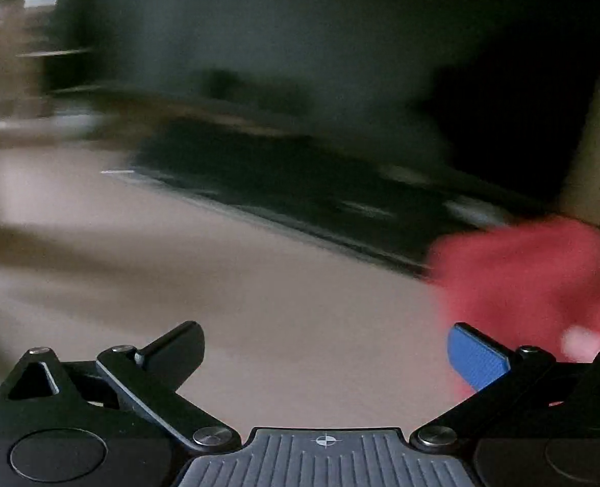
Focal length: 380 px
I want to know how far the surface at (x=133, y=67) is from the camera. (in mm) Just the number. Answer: 478
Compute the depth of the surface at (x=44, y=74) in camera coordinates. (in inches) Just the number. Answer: 20.9
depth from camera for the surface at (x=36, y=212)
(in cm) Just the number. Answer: 38.0
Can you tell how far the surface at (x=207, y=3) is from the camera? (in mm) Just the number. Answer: 405
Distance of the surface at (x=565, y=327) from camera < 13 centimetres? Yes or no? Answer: no
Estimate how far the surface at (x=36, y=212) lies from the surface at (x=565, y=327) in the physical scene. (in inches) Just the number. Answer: 22.5
